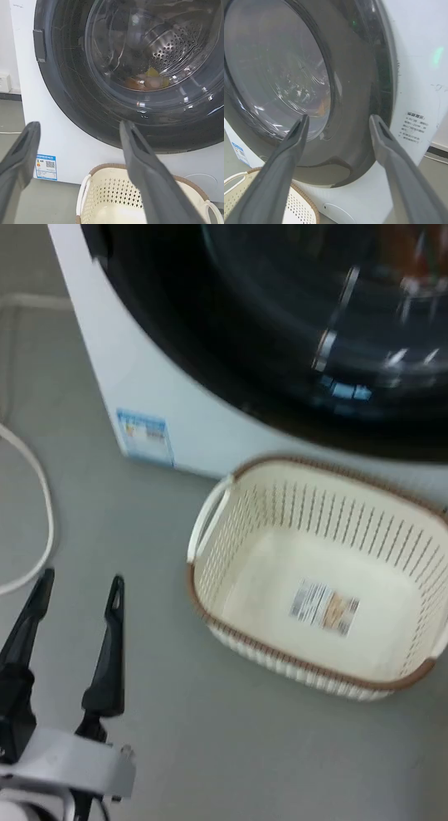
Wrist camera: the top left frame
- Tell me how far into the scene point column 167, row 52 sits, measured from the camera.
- 45.8 centimetres
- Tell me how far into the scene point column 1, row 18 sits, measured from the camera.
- 90.0 centimetres
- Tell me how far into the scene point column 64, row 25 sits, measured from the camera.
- 38.0 centimetres
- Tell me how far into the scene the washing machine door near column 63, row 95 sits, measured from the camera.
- 43.9 centimetres
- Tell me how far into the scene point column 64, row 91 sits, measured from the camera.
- 43.3 centimetres
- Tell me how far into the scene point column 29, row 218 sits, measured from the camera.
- 55.2 centimetres
